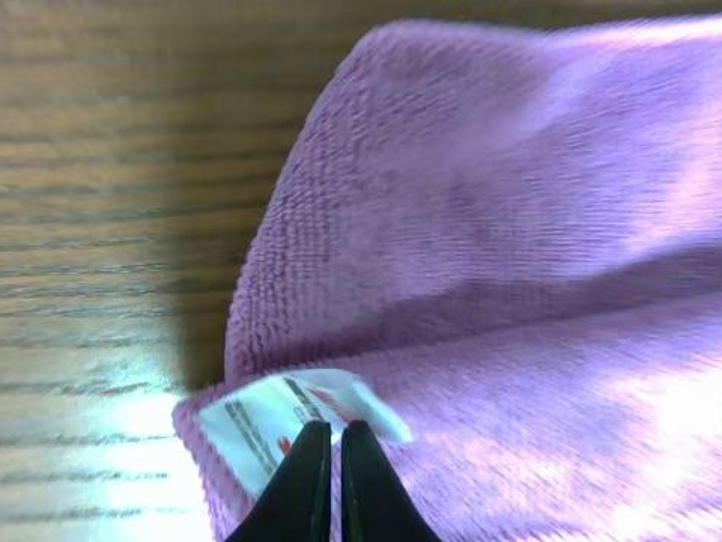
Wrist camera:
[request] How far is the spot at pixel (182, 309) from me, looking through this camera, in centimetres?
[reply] 10.8 centimetres.
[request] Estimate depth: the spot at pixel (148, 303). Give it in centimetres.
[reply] 10.7 centimetres.
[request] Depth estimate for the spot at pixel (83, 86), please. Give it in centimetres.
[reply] 9.7 centimetres.
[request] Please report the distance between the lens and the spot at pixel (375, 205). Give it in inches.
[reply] 4.2 inches.
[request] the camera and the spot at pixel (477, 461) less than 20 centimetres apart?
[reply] Yes.
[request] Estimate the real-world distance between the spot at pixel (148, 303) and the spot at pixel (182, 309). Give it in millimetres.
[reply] 8 millimetres.
